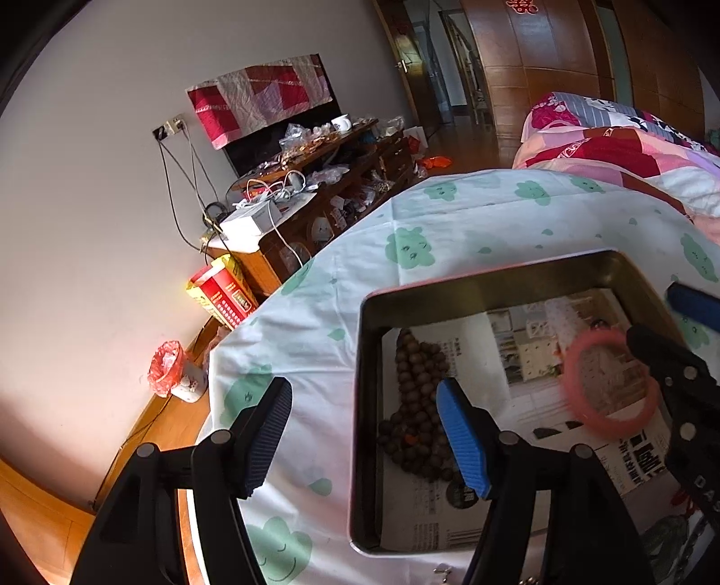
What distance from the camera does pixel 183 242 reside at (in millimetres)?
1056

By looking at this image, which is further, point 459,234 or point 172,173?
point 172,173

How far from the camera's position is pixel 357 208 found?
141.8 cm

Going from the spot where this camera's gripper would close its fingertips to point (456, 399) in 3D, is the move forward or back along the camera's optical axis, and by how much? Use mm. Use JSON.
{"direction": "back", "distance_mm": 36}

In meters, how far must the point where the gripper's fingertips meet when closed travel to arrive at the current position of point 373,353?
0.044

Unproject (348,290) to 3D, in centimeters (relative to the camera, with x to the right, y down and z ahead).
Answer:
(-1.3, -1.7, 24.3)

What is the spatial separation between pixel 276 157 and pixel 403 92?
200.8 cm

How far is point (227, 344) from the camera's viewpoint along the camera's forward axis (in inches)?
9.84

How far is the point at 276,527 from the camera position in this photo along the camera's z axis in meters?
0.114

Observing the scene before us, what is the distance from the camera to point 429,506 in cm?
11.5

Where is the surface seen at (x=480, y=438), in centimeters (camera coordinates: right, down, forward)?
(3.6, 3.9, 7.3)

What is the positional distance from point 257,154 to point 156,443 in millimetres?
1473

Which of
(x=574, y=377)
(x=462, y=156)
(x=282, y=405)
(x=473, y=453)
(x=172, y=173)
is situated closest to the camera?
(x=473, y=453)

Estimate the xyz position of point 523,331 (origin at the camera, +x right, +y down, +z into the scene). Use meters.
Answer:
(0.110, 0.015, 0.167)

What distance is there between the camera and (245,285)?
116.9cm

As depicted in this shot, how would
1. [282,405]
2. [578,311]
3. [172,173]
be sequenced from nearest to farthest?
[282,405] → [578,311] → [172,173]

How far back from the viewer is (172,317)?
108.9cm

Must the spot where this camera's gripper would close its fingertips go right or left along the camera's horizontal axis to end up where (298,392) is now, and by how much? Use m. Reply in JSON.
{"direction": "left", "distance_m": 0.044}

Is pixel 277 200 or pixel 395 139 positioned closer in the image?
pixel 277 200

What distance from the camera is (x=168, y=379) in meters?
0.873

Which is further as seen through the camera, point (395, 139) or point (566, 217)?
point (395, 139)

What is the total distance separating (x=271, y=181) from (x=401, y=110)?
6.517 ft

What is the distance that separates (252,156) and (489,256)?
1298mm

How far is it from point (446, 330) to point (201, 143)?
1.388 metres

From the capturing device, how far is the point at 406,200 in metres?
0.325

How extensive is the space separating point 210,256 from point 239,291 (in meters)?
0.276

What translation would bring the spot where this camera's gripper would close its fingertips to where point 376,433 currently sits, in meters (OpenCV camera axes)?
(0.008, 0.034, 0.013)
